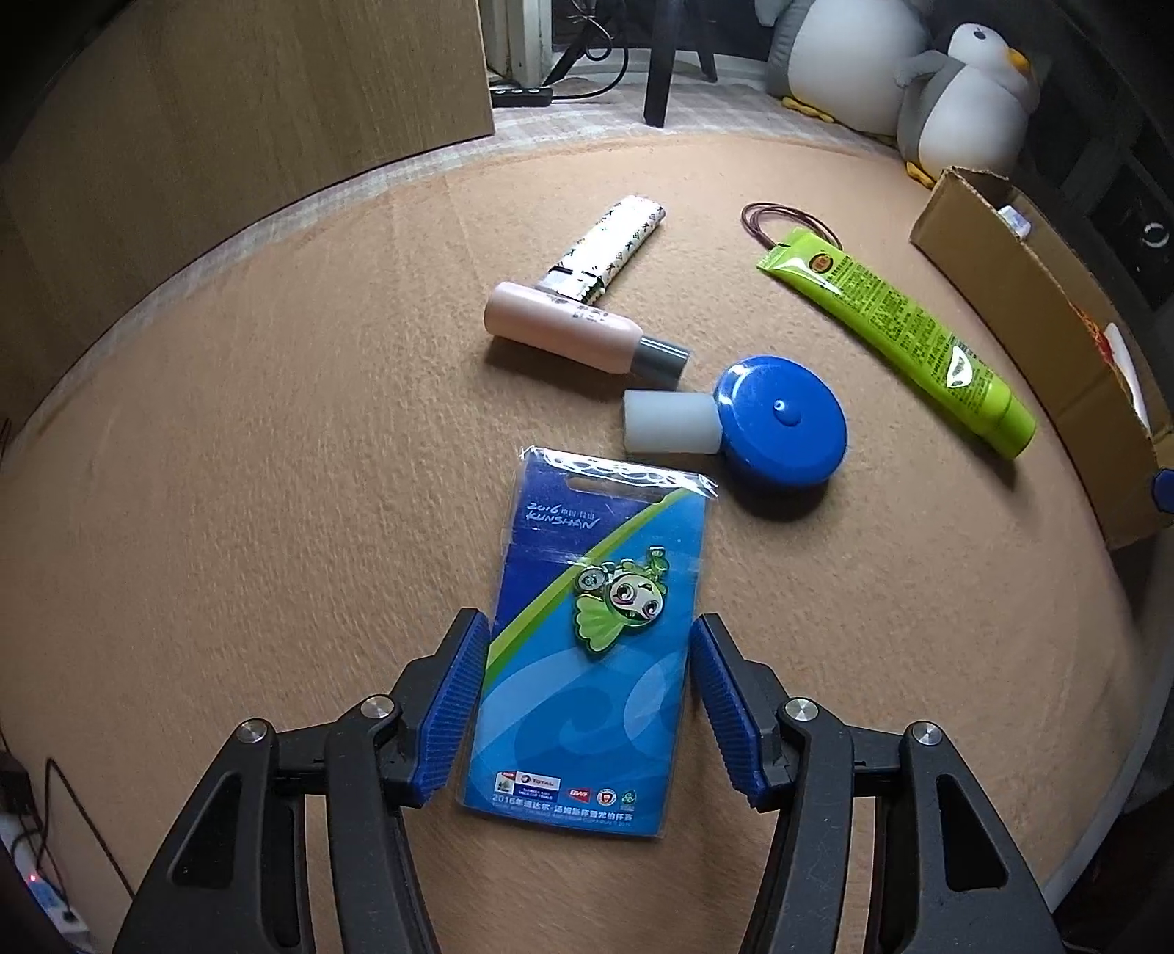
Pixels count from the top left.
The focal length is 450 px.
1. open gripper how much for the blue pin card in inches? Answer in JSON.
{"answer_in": 2.1}
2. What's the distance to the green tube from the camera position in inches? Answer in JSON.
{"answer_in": 6.2}
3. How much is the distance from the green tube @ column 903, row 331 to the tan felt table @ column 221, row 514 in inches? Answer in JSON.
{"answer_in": 11.7}
